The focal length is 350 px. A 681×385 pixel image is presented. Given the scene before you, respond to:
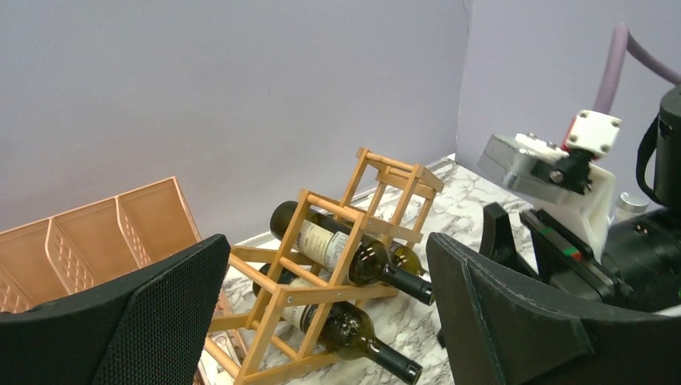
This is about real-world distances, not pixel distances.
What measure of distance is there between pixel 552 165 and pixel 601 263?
0.241 feet

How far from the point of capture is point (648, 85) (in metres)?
0.597

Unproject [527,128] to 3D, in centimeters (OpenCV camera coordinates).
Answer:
(43.8, -16.3, 82.5)

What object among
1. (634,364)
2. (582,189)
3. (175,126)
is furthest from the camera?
(175,126)

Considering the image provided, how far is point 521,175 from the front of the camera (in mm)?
183

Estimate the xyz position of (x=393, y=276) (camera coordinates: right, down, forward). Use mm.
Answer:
(70, 110, 481)

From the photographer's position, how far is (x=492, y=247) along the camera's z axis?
0.252m

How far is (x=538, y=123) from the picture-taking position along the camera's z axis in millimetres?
797

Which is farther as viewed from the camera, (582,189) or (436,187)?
(436,187)

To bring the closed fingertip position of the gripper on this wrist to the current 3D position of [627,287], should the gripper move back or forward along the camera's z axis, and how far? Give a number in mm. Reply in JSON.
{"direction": "forward", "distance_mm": 52}

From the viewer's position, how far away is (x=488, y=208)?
0.824ft

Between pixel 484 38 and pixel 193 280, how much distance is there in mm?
917

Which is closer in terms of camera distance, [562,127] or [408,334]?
[408,334]

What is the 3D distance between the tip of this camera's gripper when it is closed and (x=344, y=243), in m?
0.358

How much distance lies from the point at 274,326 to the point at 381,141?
1.967ft

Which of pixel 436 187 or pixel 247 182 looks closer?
pixel 436 187

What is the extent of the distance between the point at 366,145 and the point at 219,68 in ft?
1.280

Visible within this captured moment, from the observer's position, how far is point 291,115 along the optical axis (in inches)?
28.30

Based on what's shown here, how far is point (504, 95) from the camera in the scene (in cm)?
84.4

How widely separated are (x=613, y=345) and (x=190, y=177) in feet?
2.320

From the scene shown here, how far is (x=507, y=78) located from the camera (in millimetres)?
820

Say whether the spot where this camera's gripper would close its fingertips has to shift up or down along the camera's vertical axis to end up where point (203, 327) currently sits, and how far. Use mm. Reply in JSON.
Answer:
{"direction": "down", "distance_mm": 27}

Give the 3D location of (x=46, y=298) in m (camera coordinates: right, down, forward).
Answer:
(-0.434, 0.149, 0.503)

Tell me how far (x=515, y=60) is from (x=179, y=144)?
743 millimetres

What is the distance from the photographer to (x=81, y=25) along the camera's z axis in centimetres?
48.3

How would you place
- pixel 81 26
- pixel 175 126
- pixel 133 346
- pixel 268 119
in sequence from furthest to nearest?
pixel 268 119 → pixel 175 126 → pixel 81 26 → pixel 133 346

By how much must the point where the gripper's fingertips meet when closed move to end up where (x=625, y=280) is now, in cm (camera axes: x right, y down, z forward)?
(17.4, 3.1, 5.5)
